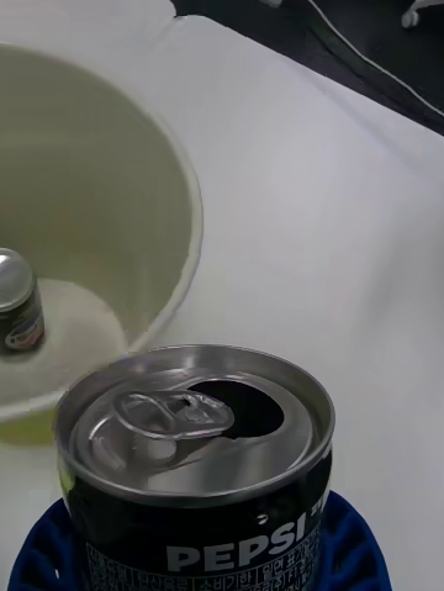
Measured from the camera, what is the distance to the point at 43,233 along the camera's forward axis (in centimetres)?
39.3

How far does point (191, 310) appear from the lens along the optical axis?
47.2 centimetres

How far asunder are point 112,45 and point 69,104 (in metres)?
0.373

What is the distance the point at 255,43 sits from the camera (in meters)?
0.662

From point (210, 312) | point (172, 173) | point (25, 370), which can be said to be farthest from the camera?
point (210, 312)

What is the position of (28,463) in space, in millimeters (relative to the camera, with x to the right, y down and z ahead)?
(-157, 137, 379)

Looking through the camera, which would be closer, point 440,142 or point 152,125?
point 152,125

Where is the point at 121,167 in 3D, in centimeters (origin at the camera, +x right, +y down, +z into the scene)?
(-6.2, -7.8, 30.2)

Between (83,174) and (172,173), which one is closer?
(172,173)

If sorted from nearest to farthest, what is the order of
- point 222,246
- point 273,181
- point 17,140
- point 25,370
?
point 17,140 → point 25,370 → point 222,246 → point 273,181

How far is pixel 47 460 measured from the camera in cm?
38.3

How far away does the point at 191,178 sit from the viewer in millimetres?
253

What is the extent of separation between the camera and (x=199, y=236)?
0.783 ft

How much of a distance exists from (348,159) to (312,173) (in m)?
0.057

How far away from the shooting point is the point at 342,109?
64.3 cm

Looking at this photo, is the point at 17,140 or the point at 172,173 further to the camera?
the point at 17,140

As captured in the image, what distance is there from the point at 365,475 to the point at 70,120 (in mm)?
378

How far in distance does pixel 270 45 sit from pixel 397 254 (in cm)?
168.0

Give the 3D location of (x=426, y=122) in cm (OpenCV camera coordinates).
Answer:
(78.5, -66.1, 194.0)

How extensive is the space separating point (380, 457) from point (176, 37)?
1.811ft

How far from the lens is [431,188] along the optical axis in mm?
615

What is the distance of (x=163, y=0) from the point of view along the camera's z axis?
2.169 feet

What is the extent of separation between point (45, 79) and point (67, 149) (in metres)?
0.046
